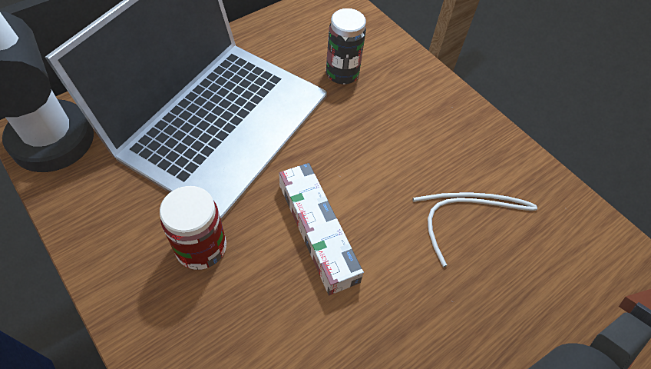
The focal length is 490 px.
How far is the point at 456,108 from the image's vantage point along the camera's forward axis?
2.896 ft

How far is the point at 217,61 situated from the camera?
0.896 meters

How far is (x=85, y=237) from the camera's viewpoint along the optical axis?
70.9 cm

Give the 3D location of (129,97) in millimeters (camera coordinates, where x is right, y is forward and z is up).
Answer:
(-300, 755, 133)

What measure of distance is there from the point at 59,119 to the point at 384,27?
0.614m

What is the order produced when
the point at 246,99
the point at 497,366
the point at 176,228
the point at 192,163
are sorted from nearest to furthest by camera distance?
the point at 176,228 → the point at 497,366 → the point at 192,163 → the point at 246,99

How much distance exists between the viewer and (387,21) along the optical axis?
100.0 centimetres

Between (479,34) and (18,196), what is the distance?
6.926 feet

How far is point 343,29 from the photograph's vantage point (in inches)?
31.30

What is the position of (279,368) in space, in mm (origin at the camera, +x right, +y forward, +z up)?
(-59, 628, -234)

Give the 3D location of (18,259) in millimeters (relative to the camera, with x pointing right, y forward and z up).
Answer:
(-1036, 1663, -252)

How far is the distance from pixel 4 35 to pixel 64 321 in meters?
1.215

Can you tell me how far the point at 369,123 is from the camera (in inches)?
33.60

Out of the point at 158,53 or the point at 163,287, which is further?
the point at 158,53

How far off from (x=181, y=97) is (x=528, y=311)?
64.2 centimetres

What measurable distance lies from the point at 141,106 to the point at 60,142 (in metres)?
0.131

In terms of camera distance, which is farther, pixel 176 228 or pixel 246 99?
pixel 246 99

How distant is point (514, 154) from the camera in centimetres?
83.4

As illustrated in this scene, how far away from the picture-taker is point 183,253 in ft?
2.116

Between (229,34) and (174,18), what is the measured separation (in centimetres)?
13.6

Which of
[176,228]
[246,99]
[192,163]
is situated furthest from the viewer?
[246,99]

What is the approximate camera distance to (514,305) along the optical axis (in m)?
0.690
